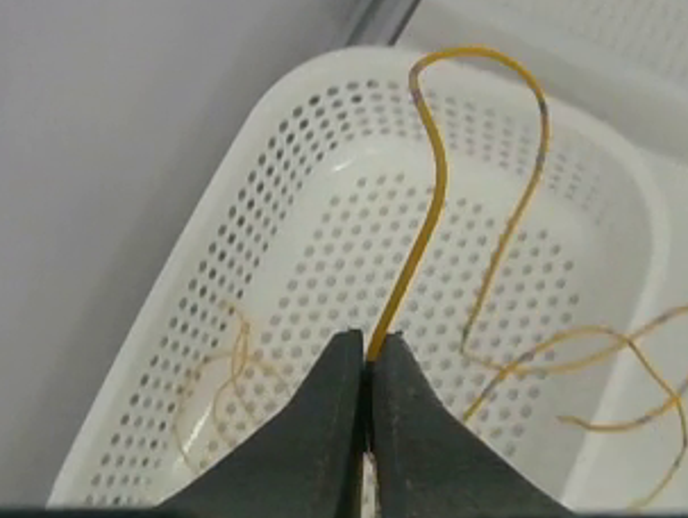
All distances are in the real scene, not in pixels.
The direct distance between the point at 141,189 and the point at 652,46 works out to 333 mm.
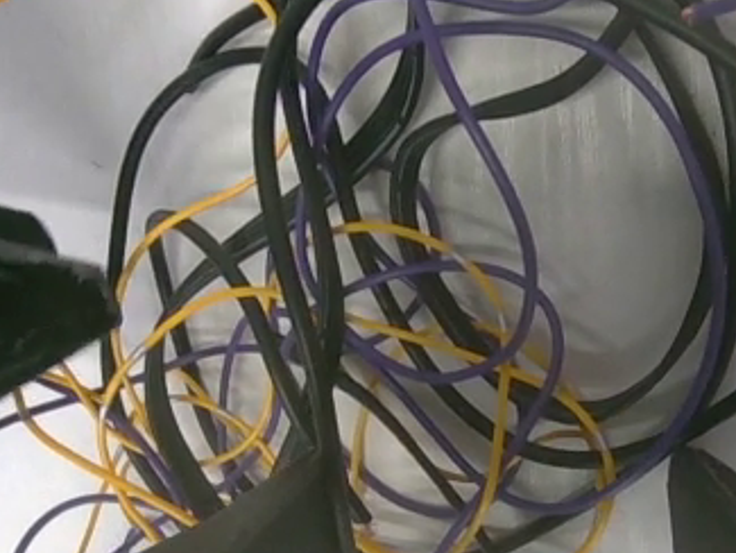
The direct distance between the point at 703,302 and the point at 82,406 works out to 173 mm.
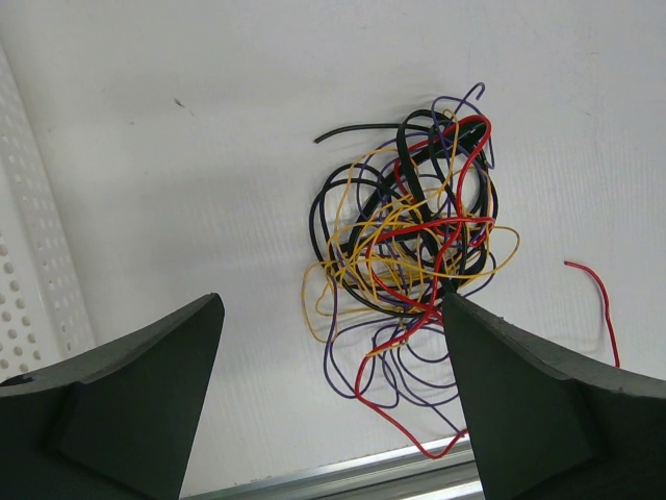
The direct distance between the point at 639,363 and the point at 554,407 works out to 330 mm.
